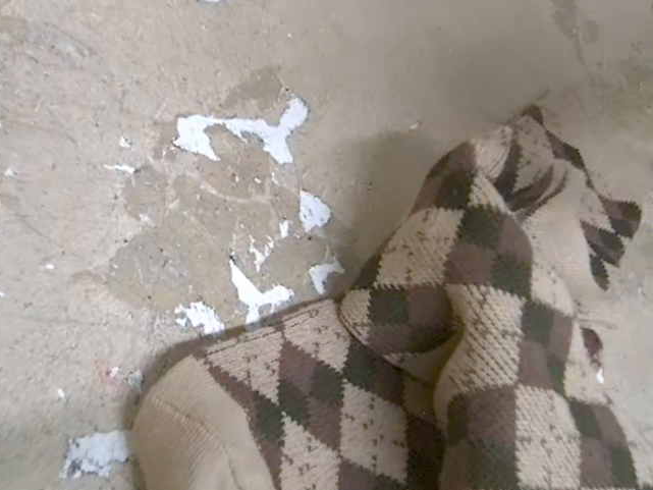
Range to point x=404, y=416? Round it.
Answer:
About 22 cm.
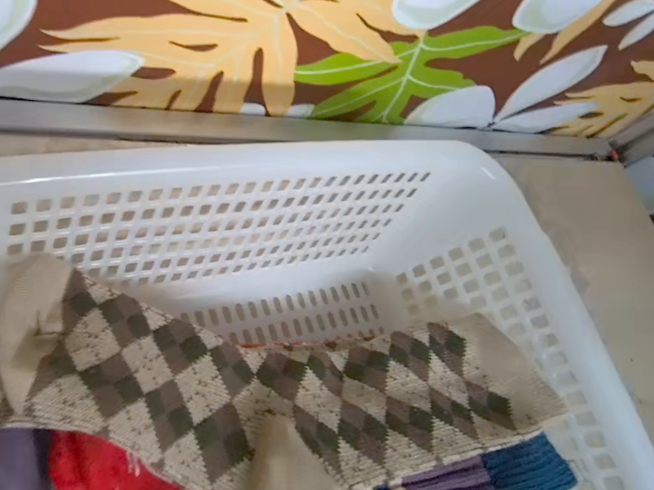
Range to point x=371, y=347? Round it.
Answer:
About 34 cm.
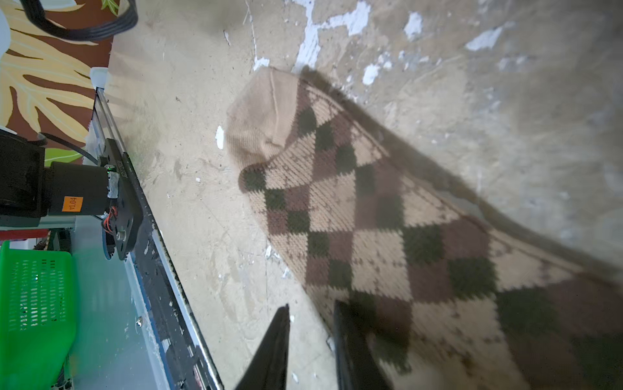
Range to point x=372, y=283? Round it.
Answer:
About 9 cm.
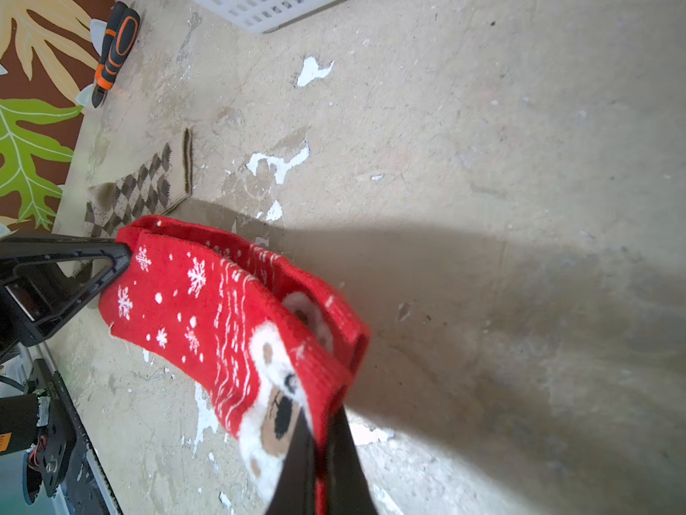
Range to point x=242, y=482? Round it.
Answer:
About 18 cm.
